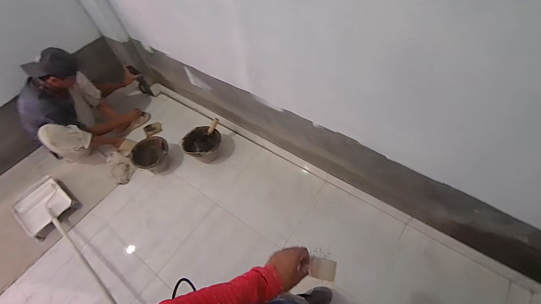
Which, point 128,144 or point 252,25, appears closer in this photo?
point 252,25

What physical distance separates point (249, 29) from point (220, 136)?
0.798 m

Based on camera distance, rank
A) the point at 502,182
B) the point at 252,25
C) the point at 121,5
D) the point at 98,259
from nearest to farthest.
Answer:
the point at 502,182
the point at 252,25
the point at 98,259
the point at 121,5

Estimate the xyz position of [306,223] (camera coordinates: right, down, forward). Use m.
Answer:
(0.205, 0.413, 1.503)

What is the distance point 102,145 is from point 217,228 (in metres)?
0.996

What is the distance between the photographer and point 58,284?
145.8cm

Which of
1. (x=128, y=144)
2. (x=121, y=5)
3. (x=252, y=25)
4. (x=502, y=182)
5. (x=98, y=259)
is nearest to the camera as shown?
(x=502, y=182)

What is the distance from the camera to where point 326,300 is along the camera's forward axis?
4.002 feet

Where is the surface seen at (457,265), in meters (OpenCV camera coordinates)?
(0.961, 0.581, 1.341)

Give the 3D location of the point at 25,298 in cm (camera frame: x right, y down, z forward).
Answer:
(-135.9, 81.4, 144.8)

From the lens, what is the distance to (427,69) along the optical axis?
907 mm

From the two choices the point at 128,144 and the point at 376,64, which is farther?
the point at 128,144

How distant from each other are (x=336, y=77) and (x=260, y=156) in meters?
0.909

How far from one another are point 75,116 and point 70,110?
71 millimetres

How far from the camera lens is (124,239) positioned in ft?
5.083

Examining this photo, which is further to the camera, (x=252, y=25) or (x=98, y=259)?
(x=98, y=259)

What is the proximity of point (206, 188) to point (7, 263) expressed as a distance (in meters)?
1.202

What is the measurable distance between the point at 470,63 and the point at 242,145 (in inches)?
53.69

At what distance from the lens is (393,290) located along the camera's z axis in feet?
4.492

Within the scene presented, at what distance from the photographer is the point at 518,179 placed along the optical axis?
0.881m

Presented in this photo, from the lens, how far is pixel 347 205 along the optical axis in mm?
1508

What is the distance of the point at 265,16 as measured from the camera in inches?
42.07

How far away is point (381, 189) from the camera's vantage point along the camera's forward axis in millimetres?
1466
